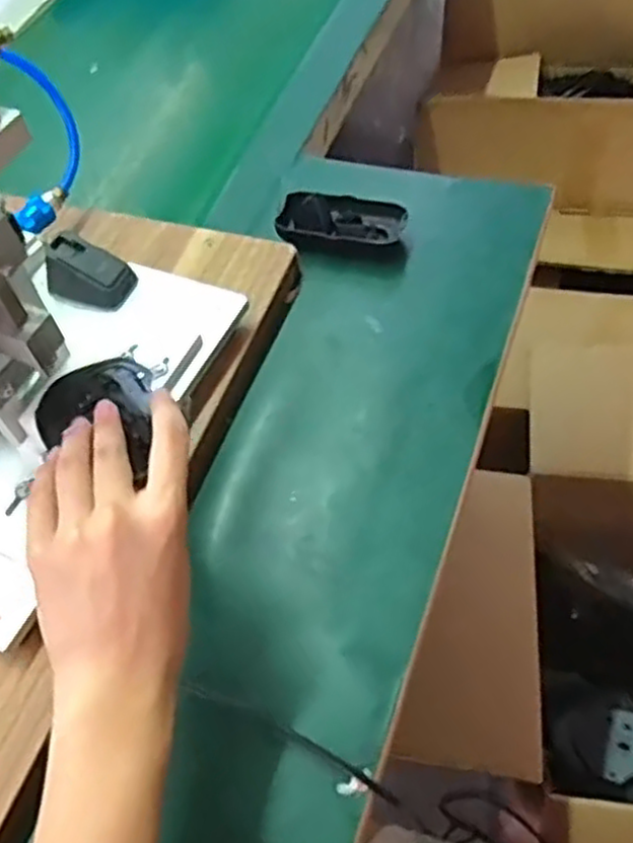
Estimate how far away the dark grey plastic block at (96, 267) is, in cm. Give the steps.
Endpoints: (45, 246), (133, 290)
Actual size ≈ 7.7 cm
Apparent size = √((133 - 45)² + (290 - 246)²) = 98 px
Focal length ≈ 770 px
Depth = focal length × actual size / apparent size = 770 × 7.7 / 98 = 60.5 cm
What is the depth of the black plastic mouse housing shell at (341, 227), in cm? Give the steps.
Endpoints: (275, 218), (403, 234)
Actual size ≈ 11.2 cm
Apparent size = √((403 - 275)² + (234 - 218)²) = 129 px
Depth = focal length × actual size / apparent size = 770 × 11.2 / 129 = 66.9 cm
